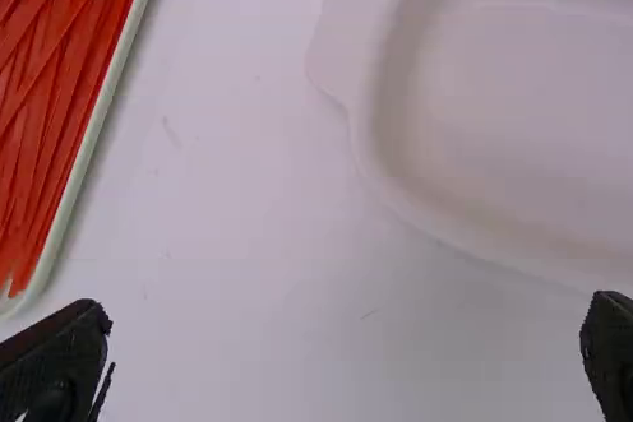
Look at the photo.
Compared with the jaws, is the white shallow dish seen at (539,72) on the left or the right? Right
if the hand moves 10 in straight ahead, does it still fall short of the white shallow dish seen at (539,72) No
